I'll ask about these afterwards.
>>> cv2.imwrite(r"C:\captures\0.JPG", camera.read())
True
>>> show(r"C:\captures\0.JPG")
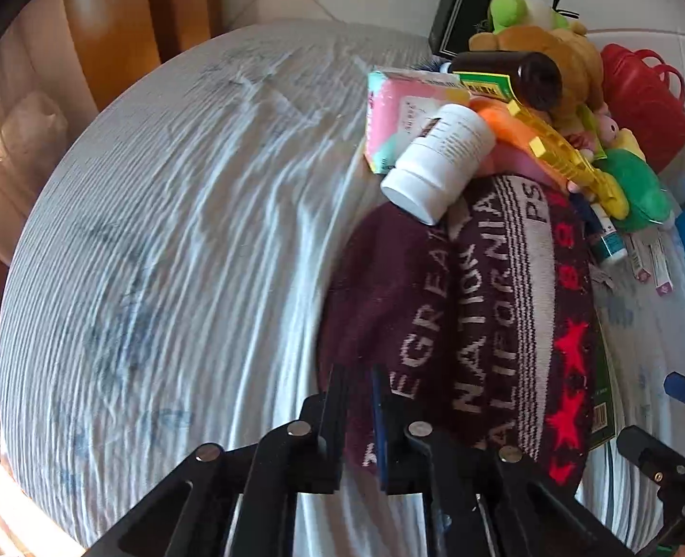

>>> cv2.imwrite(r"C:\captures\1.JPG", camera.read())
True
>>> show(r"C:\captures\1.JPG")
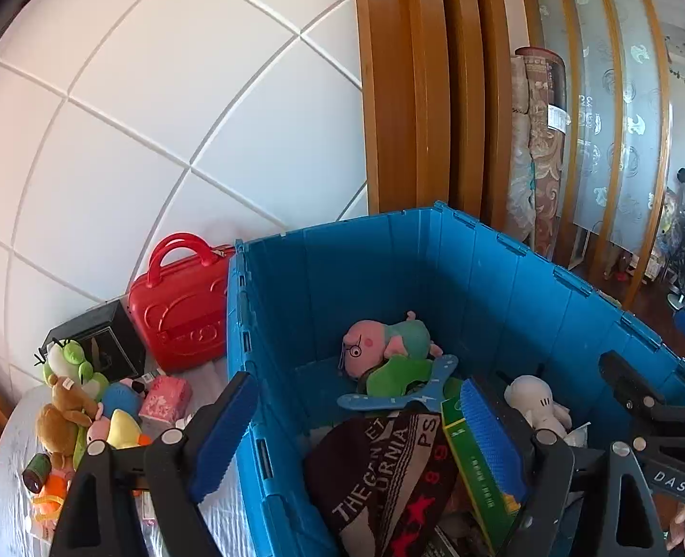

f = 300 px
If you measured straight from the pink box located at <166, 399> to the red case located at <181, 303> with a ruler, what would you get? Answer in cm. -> Straight line: 19.9 cm.
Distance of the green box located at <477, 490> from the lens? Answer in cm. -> Around 18.4 cm.
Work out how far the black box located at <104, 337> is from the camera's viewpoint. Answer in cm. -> It's about 50.9 cm away.
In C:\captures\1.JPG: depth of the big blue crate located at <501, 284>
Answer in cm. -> 40.9 cm from the camera.
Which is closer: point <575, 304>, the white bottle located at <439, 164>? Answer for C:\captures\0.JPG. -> Point <575, 304>.
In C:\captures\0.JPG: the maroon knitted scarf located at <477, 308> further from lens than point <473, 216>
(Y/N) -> N.
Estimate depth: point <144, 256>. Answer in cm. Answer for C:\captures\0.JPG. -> 18.4 cm, roughly.
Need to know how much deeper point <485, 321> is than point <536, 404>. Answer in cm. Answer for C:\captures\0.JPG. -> It's 3.0 cm farther away.
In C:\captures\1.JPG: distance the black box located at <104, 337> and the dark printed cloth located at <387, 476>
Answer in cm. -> They're about 66.2 cm apart.
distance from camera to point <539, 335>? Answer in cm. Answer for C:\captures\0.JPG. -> 12.0 cm, roughly.
